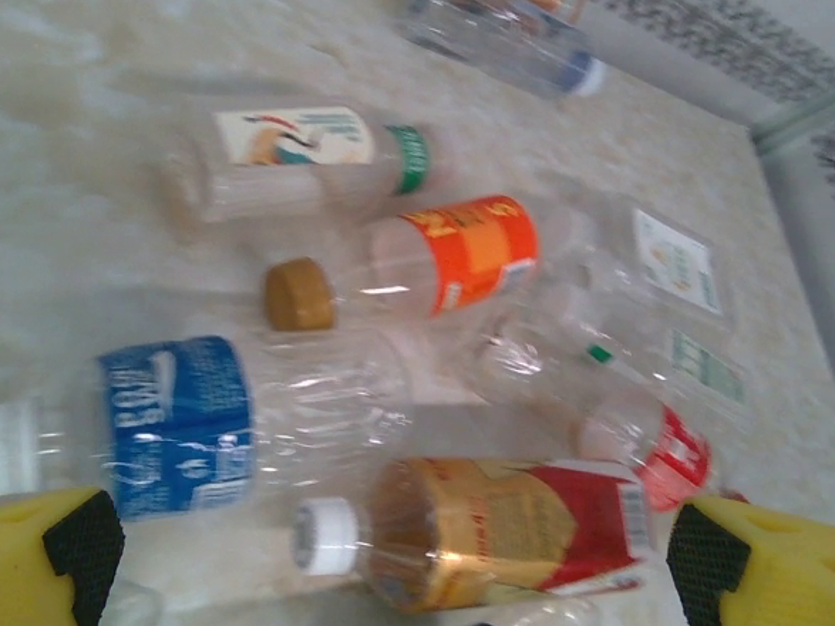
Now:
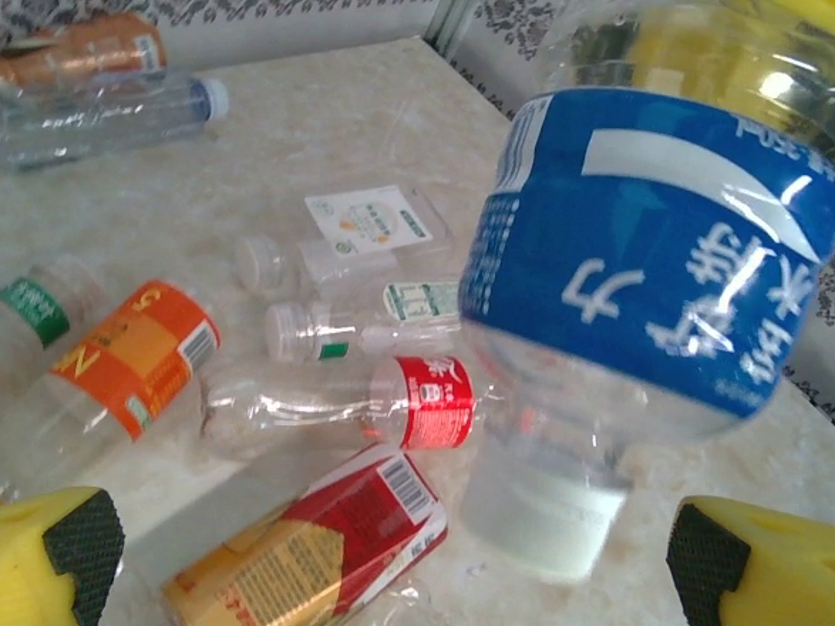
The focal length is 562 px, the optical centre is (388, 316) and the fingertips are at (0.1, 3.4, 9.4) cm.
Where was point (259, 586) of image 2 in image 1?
[501, 519]
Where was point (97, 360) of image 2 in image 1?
[451, 234]
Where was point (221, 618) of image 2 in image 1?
[463, 522]
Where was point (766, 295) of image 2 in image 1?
out of view
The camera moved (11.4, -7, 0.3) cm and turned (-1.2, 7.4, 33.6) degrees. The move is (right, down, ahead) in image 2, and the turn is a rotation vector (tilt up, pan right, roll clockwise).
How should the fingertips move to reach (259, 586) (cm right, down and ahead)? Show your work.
In image 1: (501, 519)
Lens distortion: small
With the camera's turn undone = (501, 519) rotated by (1.2, -7.4, -33.6) degrees = (517, 428)
Disparity in x = 517 − 259 = 258 px
Pixels from centre = 517 − 388 = 129 px
Depth = (focal length × move right − pixels from centre × move ahead) / disparity = (562 × 11.4 − 129 × 0.3) / 258 = (6406.8 − 38.7) / 258 = 6368.1 / 258 = 24.7 cm
Right of the camera = (x − centre x) × depth / focal length = (259 − 388) × 24.7 / 562 = -5.7 cm
Down from the camera = (y − centre y) × depth / focal length = (586 − 316) × 24.7 / 562 = 11.9 cm
Offset = (right, down, depth) − fingertips = (-5.7, 11.9, 24.7) − (0.1, 3.4, 9.4) = (-5.8, 8.5, 15.3) cm
Would the fingertips close on that exact spot? no
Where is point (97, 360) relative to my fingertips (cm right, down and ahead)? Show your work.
In image 1: (451, 234)
Lens distortion: small
With the camera's turn undone = (451, 234) rotated by (1.2, -7.4, -33.6) degrees = (323, 222)
Disparity in x = 323 − 97 = 226 px
Pixels from centre = 323 − 388 = -65 px
Depth = (focal length × move right − pixels from centre × move ahead) / disparity = (562 × 11.4 − (-65) × 0.3) / 226 = (6406.8 − (-19.5)) / 226 = 6426.3 / 226 = 28.4 cm
Right of the camera ≈ -14.8 cm
Down from the camera ≈ 2.3 cm
Offset = (right, down, depth) − fingertips = (-14.8, 2.3, 28.4) − (0.1, 3.4, 9.4) = (-14.9, -1.1, 19.0) cm
Would the fingertips close on that exact spot? no
